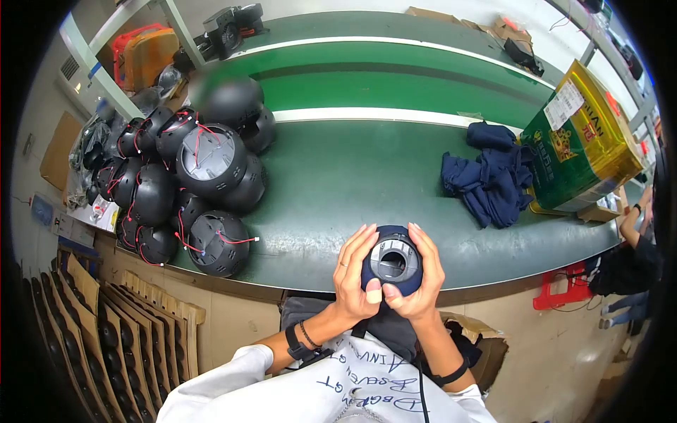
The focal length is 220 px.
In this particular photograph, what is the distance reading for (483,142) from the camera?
1.424 feet

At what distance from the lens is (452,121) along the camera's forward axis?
1.632ft

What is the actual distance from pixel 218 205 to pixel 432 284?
0.409 m

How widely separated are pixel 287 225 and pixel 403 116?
1.282 feet

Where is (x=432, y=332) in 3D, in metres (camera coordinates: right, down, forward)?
(0.155, 0.219, 0.297)

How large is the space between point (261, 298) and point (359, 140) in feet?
3.561

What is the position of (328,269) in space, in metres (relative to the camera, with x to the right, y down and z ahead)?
(-0.024, 0.126, 0.401)

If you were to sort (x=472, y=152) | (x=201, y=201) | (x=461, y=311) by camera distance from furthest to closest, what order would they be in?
(x=461, y=311)
(x=472, y=152)
(x=201, y=201)

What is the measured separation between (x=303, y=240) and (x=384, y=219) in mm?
166

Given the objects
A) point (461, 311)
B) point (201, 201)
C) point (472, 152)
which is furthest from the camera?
point (461, 311)

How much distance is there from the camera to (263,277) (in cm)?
40.2

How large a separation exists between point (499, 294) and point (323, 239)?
59.11 inches

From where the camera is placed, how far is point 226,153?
0.314 m

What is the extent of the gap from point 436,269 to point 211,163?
0.391 meters

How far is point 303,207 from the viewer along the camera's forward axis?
1.453 ft

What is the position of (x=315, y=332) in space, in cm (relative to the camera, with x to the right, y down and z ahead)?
(-4.4, 22.0, 31.9)

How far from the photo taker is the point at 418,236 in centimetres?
30.9

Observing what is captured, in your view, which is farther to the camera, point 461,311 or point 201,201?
point 461,311

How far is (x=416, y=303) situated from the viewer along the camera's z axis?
28.1 centimetres

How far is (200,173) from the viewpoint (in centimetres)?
30.0

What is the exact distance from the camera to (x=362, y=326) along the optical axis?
0.467 m

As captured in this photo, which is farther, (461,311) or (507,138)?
(461,311)

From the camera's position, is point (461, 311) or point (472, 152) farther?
point (461, 311)
